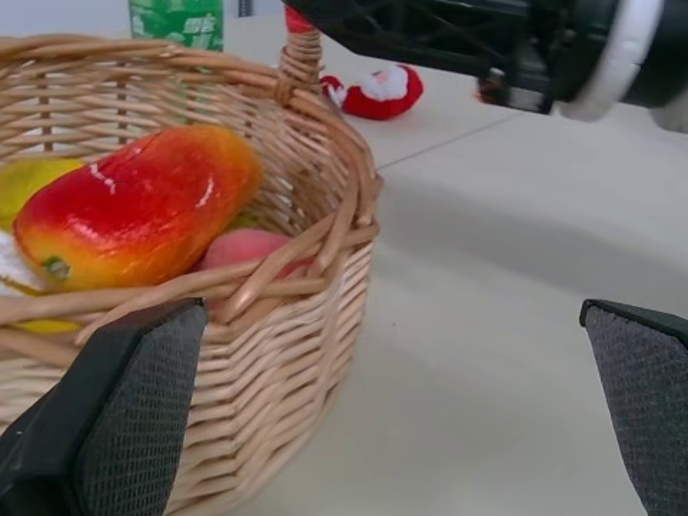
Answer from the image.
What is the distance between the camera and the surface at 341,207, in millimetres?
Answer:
175 millimetres
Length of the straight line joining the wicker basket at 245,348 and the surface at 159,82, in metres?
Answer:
0.170 metres
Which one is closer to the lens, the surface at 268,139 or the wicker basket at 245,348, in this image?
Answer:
the wicker basket at 245,348
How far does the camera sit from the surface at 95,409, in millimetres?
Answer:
63 millimetres
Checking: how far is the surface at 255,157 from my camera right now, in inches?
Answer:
9.4 inches
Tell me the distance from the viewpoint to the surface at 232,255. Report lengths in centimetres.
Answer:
19.9 centimetres
